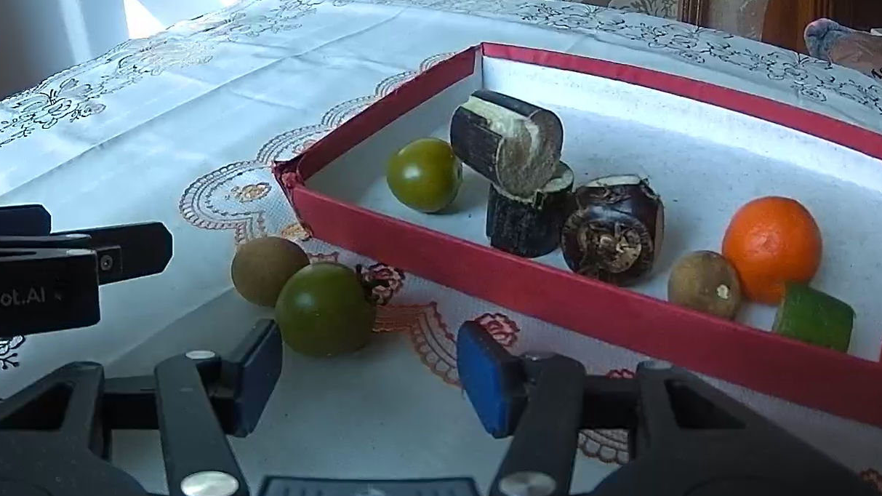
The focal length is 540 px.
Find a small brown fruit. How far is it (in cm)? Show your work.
Location: (265, 265)
Edge pixels: (241, 295), (286, 239)
Size in pixels = sqrt((286 - 241)^2 + (295 - 239)^2) = 72 px
Physical size ≈ 2.8 cm
Depth = focal length * physical size / size in pixels = 540 * 2.8 / 72 = 21.0 cm
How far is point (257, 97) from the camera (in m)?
0.40
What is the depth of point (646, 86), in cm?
29.4
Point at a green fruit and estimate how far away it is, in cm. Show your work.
Location: (422, 176)
Edge pixels: (406, 145), (445, 208)
Size in pixels = sqrt((445 - 406)^2 + (208 - 145)^2) = 74 px
Physical size ≈ 3.3 cm
Depth = focal length * physical size / size in pixels = 540 * 3.3 / 74 = 24.1 cm
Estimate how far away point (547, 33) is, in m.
0.47
